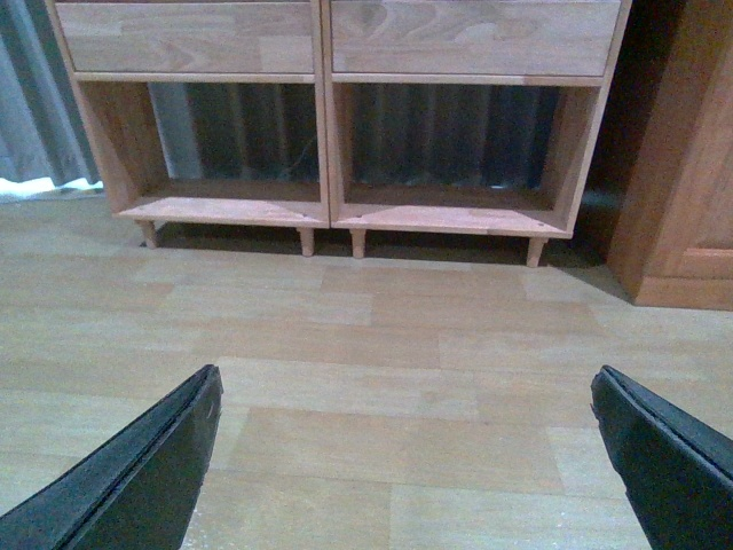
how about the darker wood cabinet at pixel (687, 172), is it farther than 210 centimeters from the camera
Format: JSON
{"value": false}
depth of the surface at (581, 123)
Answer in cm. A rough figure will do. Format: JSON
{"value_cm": 103}
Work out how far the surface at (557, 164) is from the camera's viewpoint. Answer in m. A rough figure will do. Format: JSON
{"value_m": 1.19}
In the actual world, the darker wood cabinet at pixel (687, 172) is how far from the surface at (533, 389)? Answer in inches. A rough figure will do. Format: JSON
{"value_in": 21}
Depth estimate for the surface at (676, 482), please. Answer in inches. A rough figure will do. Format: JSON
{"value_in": 3}
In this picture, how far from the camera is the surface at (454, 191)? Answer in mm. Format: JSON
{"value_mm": 1349}
